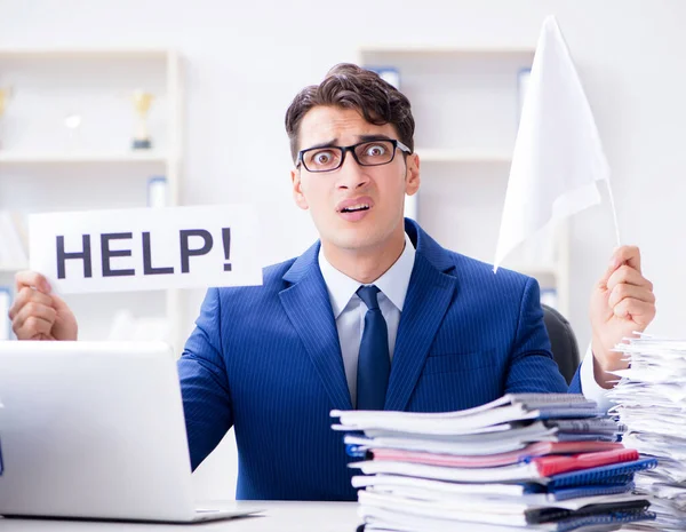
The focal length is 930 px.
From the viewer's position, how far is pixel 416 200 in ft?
13.1

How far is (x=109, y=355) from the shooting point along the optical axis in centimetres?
125

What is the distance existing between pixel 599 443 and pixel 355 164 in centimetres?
97

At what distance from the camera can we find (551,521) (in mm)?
1058

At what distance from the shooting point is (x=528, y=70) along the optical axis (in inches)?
156

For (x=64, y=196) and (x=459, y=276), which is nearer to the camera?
(x=459, y=276)

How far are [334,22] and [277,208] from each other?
0.85 metres

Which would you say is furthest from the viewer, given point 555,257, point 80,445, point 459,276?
point 555,257

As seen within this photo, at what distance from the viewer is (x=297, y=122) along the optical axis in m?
2.08

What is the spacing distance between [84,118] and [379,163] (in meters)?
2.46

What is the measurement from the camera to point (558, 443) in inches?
43.4

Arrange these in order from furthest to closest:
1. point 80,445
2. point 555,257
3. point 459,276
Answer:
point 555,257
point 459,276
point 80,445

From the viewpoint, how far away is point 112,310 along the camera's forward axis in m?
4.08

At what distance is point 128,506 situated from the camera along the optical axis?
1293 millimetres

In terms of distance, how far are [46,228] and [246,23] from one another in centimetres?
276

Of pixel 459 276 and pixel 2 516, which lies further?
pixel 459 276

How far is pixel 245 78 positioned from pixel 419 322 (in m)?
2.42

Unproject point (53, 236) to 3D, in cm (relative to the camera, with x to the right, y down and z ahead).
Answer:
(-48, -5, 153)

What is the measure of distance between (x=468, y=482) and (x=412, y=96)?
312 centimetres

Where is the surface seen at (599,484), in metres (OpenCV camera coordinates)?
(0.31, 0.26, 1.12)

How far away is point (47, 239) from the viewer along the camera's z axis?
1.54 metres

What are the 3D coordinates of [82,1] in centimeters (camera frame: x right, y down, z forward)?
(-115, -117, 413)

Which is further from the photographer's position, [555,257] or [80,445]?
[555,257]
